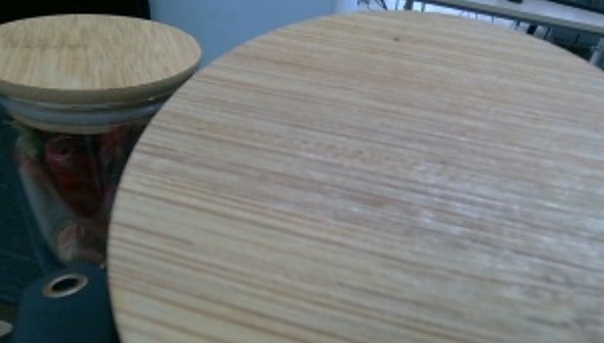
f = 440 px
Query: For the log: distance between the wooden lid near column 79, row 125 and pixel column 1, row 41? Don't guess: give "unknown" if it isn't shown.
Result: Roughly 39 millimeters.
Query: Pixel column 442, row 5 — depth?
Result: Roughly 1220 millimeters.
